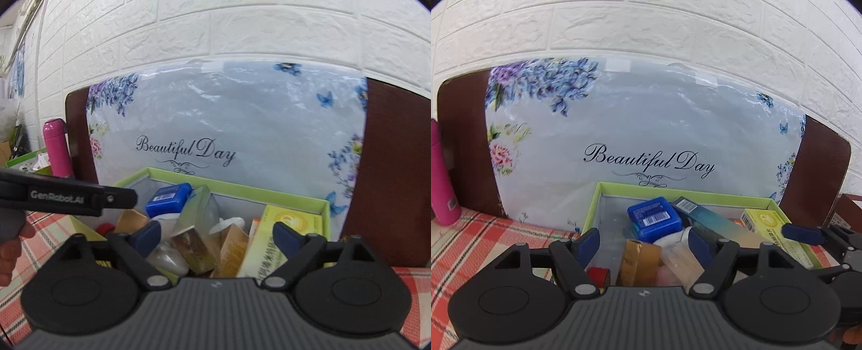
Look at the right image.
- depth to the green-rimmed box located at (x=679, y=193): 0.270 metres.
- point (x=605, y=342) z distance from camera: 0.038 metres.
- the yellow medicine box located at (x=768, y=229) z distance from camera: 0.218 metres.
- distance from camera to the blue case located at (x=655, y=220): 0.227 metres.
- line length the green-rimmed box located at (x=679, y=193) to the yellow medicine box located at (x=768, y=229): 0.132 metres.
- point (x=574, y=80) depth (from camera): 0.204 metres.
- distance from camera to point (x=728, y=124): 0.233 metres.
